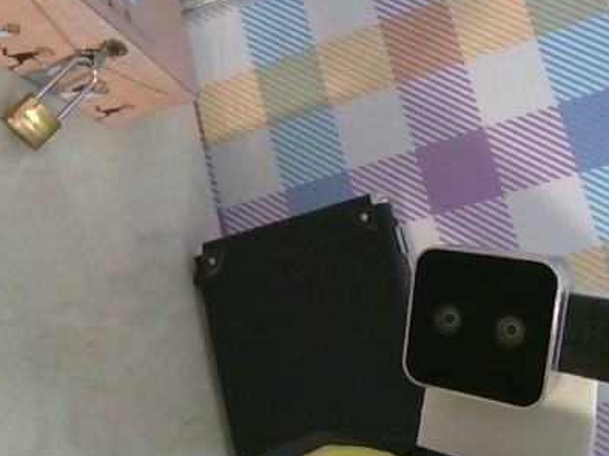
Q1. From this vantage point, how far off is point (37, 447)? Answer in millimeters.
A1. 348 mm

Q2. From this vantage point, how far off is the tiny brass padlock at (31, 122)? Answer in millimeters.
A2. 417 mm

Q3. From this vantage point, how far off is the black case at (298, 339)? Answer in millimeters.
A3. 573 mm

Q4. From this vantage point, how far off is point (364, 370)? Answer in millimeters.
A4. 548 mm

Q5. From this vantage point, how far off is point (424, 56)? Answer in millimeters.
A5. 787 mm

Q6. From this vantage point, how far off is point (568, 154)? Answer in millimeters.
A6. 721 mm

